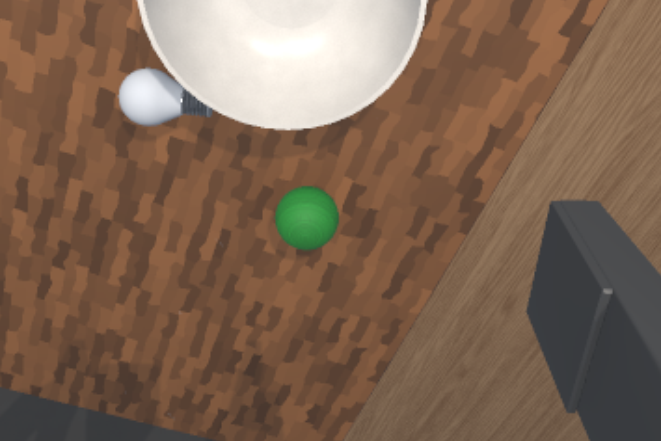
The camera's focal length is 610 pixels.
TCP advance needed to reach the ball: 24.8 centimeters
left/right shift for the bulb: left by 9.1 centimeters
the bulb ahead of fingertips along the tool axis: 25.6 centimeters
